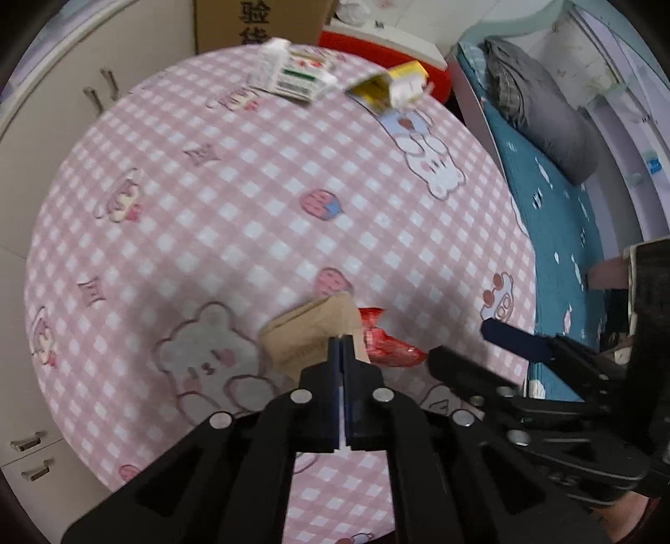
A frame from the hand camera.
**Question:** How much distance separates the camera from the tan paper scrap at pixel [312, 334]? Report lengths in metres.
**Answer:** 0.14 metres.

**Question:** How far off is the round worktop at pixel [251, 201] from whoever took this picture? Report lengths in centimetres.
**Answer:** 18 centimetres.

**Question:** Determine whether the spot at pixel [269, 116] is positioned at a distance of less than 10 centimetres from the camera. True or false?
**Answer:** False.

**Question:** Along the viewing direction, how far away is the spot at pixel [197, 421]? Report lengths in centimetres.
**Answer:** 14 centimetres.

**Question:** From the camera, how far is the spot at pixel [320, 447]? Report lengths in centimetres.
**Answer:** 7 centimetres.

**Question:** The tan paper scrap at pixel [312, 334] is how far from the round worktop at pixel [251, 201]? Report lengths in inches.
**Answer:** 4 inches.

